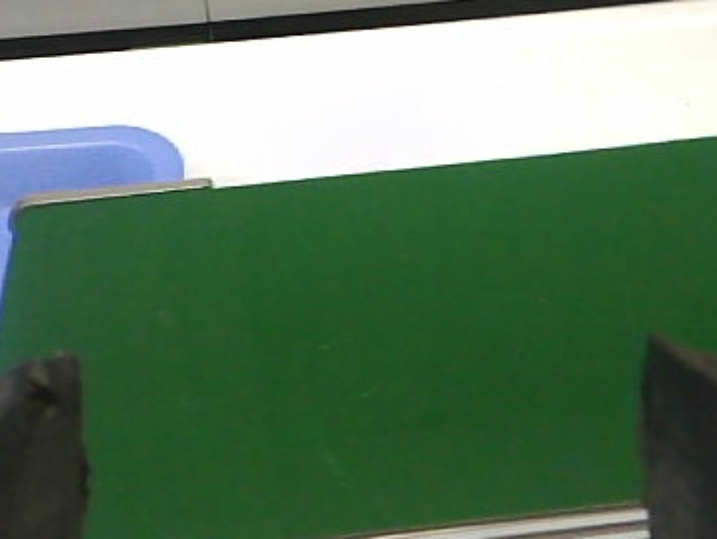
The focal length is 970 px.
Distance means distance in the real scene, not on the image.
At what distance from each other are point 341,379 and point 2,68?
0.326 m

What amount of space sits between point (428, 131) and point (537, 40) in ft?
0.319

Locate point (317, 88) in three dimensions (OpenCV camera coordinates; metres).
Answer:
(-0.022, -0.099, 0.522)

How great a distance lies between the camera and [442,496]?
0.970 feet

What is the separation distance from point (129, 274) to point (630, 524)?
190mm

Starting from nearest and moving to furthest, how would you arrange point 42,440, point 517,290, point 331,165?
point 42,440
point 517,290
point 331,165

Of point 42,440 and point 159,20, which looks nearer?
point 42,440

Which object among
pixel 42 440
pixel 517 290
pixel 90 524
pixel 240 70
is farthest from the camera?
pixel 240 70

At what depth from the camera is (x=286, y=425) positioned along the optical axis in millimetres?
314

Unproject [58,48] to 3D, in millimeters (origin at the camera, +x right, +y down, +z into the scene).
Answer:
(-173, -127, 554)

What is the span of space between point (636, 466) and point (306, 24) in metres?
0.349

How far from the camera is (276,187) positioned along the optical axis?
38.0cm

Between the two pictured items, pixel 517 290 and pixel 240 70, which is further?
pixel 240 70

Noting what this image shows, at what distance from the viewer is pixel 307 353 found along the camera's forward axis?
33.1 centimetres

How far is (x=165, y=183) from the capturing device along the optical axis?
0.382m

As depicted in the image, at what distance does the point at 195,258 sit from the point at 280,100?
0.179 meters

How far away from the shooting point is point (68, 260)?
0.361 metres

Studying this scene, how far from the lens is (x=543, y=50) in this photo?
0.534 metres

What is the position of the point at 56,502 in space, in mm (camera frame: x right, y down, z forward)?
(-32, 24, 105)

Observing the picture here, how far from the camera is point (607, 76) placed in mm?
518

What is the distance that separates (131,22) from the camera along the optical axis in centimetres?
54.7

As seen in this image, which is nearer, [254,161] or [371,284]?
[371,284]

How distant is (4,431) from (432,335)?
0.811 ft
